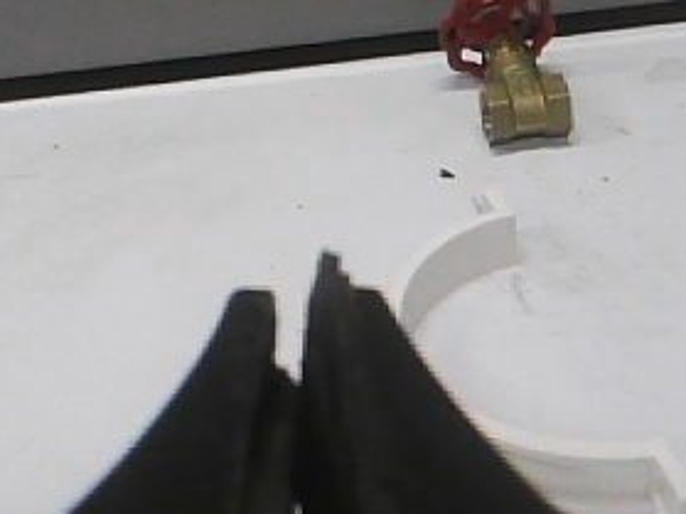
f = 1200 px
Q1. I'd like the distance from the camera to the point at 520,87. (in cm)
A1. 49.0 centimetres

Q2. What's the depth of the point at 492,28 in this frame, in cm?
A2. 52.5 centimetres

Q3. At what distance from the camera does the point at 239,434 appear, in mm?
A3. 95 millimetres

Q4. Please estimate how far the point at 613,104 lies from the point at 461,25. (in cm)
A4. 7.4 centimetres

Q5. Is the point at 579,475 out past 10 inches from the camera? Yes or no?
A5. yes

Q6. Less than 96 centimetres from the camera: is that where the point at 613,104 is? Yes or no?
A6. yes

